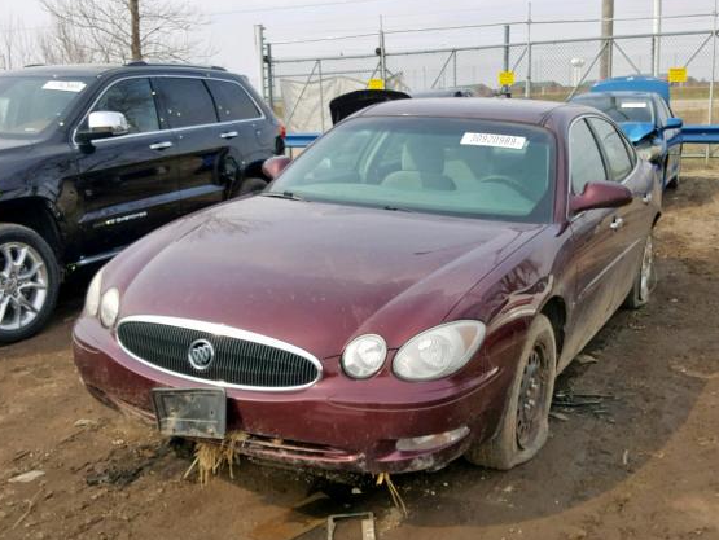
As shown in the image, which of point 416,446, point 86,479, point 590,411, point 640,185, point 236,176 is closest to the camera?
point 416,446

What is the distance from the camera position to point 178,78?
23.6 feet

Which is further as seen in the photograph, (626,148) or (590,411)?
(626,148)

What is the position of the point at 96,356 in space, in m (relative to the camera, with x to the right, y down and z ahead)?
(-1.12, 0.37, 3.41)

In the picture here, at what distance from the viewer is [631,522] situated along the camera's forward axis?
3.23m

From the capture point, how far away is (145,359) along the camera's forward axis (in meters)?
3.25

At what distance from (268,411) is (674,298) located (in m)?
4.81

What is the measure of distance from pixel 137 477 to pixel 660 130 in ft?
31.1

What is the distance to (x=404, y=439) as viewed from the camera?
295 centimetres

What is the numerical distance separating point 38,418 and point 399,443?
228cm

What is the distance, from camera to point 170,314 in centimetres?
319

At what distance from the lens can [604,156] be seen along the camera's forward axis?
16.7 feet

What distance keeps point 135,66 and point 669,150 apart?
25.9 feet

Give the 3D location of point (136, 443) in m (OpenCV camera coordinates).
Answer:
(-1.09, 0.85, 3.91)

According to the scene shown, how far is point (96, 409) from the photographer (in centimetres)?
435

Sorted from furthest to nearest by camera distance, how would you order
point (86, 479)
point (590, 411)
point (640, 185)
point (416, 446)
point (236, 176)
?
1. point (236, 176)
2. point (640, 185)
3. point (590, 411)
4. point (86, 479)
5. point (416, 446)

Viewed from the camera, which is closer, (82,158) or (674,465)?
(674,465)

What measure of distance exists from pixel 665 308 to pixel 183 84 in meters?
4.55

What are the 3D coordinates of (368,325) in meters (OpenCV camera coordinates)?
(0.03, 0.21, 2.99)

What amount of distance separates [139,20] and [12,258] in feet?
44.1

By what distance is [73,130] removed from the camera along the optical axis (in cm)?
596

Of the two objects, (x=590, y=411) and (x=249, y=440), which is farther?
(x=590, y=411)

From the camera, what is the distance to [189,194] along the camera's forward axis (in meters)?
6.97
